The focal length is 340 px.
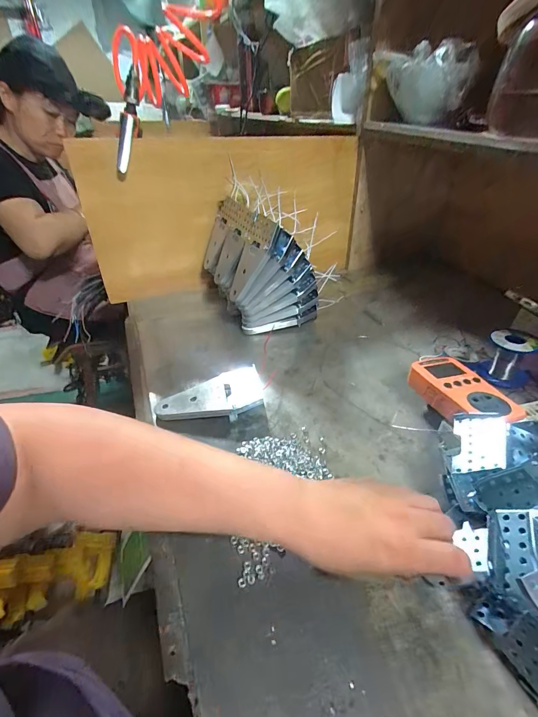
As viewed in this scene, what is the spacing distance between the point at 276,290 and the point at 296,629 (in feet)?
1.42

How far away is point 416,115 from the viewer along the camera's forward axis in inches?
22.02

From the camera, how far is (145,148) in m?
0.54

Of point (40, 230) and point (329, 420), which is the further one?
point (40, 230)

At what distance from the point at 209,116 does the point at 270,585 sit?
1896 millimetres

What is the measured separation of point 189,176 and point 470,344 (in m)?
0.55

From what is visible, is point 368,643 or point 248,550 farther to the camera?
point 248,550

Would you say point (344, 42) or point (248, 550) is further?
point (344, 42)

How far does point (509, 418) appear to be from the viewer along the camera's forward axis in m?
0.34

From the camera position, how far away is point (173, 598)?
10.80 inches

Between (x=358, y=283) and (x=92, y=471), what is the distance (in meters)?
0.67

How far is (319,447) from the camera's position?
0.40 meters

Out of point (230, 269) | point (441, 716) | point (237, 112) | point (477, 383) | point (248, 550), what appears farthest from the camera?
point (237, 112)

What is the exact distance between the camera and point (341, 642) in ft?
0.84

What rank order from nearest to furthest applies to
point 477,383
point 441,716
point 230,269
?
point 441,716 < point 477,383 < point 230,269

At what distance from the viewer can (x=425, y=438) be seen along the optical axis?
409 mm

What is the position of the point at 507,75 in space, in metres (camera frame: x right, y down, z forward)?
(0.291, -0.346, 0.411)

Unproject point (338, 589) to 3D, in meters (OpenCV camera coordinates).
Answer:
(0.058, 0.194, 0.283)

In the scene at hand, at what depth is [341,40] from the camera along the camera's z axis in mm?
581

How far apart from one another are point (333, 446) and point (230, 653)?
0.21 m

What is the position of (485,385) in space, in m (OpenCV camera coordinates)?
(0.254, 0.032, 0.396)

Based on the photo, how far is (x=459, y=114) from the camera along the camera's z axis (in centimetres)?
51.0

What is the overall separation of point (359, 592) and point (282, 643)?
7.3cm
